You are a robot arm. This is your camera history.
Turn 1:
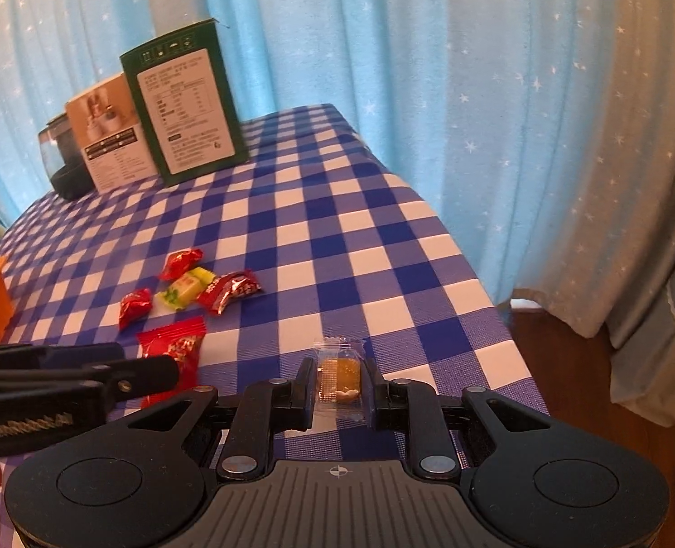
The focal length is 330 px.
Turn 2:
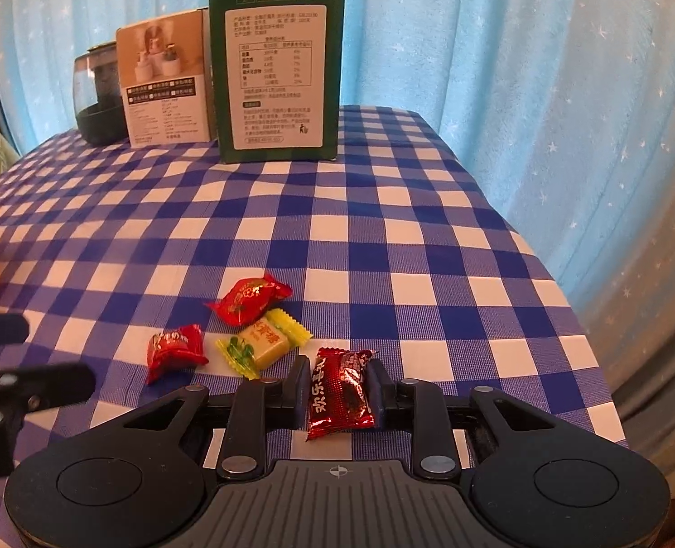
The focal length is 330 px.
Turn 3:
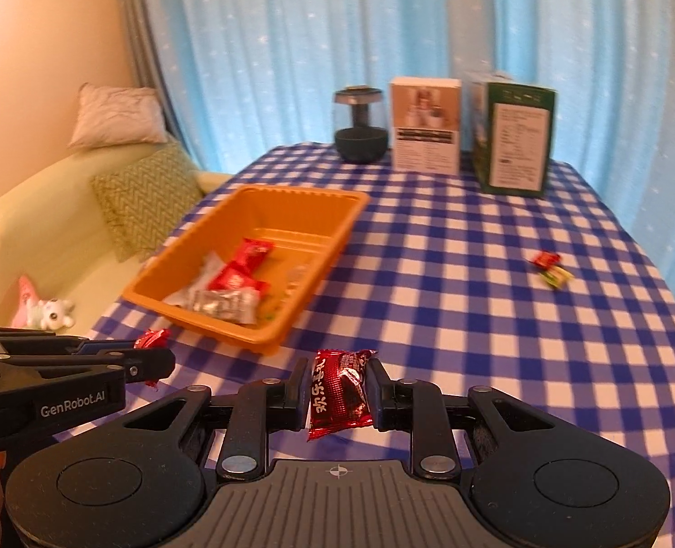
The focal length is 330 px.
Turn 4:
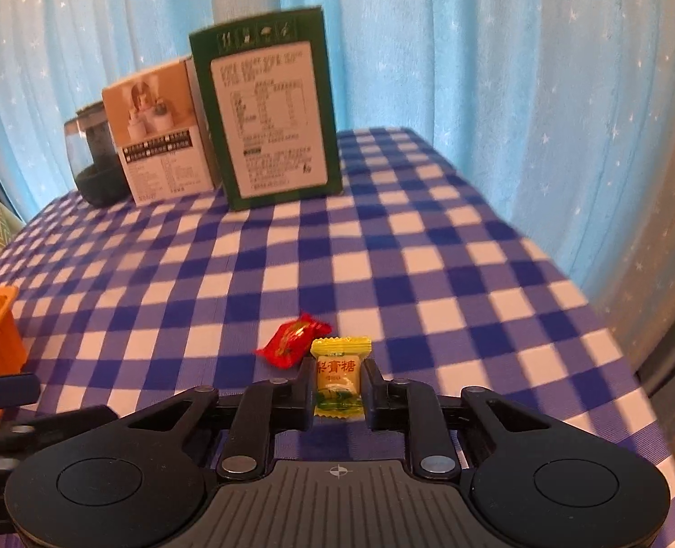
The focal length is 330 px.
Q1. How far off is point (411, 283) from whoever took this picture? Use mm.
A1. 246 mm

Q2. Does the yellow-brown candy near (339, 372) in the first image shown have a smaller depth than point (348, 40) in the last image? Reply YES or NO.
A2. YES

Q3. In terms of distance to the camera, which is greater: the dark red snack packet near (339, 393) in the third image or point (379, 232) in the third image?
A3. point (379, 232) in the third image

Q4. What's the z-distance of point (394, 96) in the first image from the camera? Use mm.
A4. 644 mm

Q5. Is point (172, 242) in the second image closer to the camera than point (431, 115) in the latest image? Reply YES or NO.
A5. YES

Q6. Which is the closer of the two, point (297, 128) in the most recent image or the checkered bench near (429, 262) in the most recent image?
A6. the checkered bench near (429, 262) in the most recent image

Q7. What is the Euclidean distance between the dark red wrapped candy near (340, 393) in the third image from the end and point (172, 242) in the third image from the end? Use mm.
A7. 182 mm

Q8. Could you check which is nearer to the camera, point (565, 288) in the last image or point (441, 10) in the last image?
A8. point (565, 288) in the last image

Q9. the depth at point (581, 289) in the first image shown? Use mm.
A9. 892 mm

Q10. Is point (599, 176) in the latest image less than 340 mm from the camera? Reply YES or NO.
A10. NO

